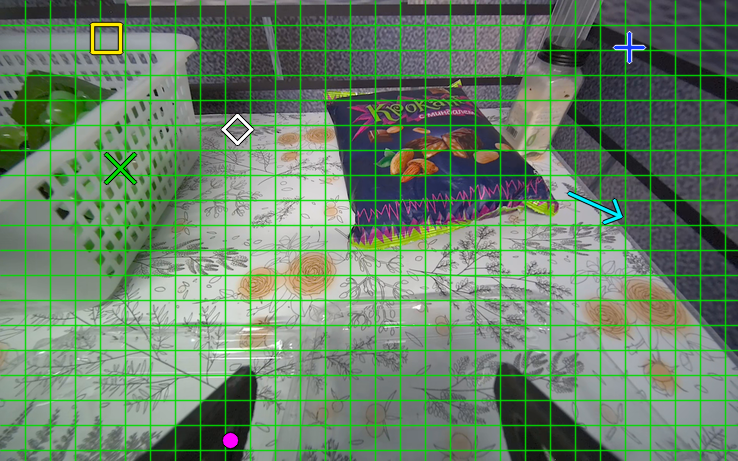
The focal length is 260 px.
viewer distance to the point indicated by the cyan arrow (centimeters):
29.5
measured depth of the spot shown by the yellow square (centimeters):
26.1
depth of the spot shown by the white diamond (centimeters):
34.3
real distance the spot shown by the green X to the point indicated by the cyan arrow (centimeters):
47.6
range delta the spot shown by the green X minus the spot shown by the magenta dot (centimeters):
10.0
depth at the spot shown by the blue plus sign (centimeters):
29.1
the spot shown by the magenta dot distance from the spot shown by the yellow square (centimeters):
37.8
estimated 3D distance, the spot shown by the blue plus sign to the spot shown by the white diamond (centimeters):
47.7
